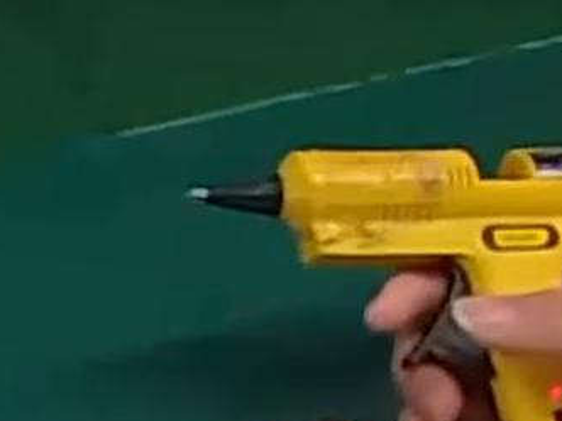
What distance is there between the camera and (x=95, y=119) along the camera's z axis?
84.8 centimetres

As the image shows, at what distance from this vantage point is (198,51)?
0.856 m

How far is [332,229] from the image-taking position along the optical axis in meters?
0.462

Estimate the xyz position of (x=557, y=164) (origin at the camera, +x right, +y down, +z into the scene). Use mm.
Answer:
(98, -17, 497)

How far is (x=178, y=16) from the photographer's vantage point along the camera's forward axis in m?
0.830

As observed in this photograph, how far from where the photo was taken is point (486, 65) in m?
0.687

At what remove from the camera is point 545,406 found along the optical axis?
1.532ft

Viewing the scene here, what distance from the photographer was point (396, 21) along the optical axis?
91.2 centimetres

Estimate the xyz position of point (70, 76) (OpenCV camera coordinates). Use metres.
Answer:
(-0.130, -0.083, 0.829)

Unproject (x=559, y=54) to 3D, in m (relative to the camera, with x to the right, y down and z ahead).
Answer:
(0.142, -0.080, 0.711)

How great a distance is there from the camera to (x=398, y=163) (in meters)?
0.477

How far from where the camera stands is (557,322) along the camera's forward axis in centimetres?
44.6
